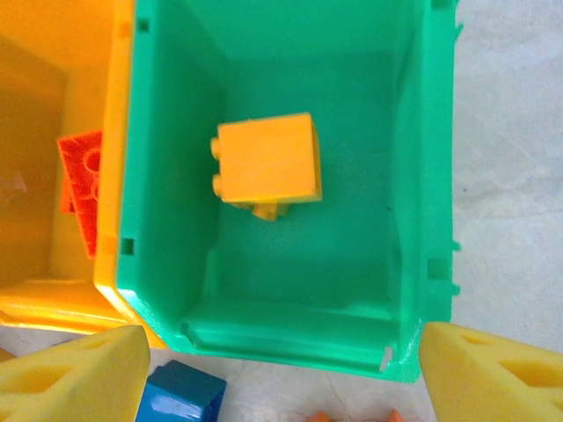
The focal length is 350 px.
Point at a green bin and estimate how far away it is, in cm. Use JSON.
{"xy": [361, 88], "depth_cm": 19.3}
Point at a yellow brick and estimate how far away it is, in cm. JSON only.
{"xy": [268, 161], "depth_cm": 13.6}
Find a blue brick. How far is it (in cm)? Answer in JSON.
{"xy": [180, 394], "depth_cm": 18.2}
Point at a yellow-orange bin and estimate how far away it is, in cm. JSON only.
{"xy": [35, 114], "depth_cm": 21.7}
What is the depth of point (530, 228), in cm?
17.2
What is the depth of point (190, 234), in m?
0.171
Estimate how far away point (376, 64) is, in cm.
19.2
